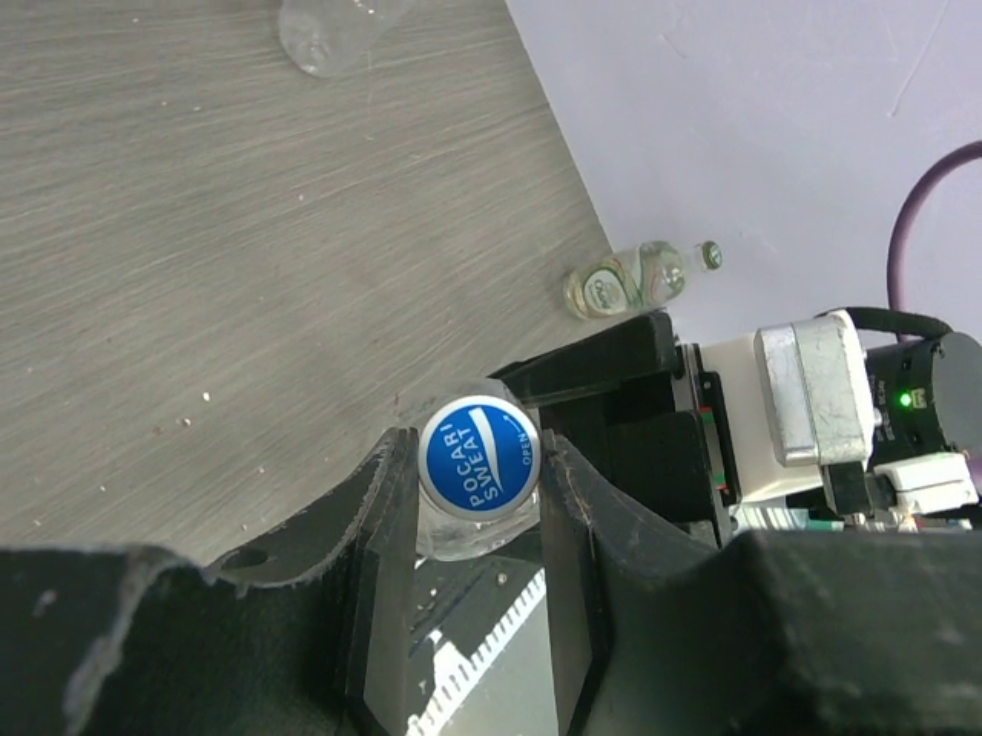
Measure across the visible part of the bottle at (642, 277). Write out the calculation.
Physical span ≈ 16.8 cm
Endpoints: (566, 302), (720, 253)
Apparent span = sqrt((720 - 566)^2 + (302 - 253)^2) = 162 px
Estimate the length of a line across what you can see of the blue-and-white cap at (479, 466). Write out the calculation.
Physical span ≈ 2.8 cm
Endpoints: (479, 396), (479, 520)
Apparent span = 520 - 396 = 124 px
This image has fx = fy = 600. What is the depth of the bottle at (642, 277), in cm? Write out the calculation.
Depth = focal length * physical span / apparent span = 600 * 16.8 / 162 = 62.2 cm
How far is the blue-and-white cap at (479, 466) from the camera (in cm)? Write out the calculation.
Depth = focal length * physical span / apparent span = 600 * 2.8 / 124 = 13.5 cm
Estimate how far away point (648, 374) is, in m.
0.219
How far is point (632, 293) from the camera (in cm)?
61.8
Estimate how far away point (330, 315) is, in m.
0.470
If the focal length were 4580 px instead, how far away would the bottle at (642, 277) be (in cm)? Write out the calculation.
Depth = focal length * physical span / apparent span = 4580 * 16.8 / 162 = 475.0 cm
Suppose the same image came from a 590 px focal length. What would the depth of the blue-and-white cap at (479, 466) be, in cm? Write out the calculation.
Depth = focal length * physical span / apparent span = 590 * 2.8 / 124 = 13.3 cm
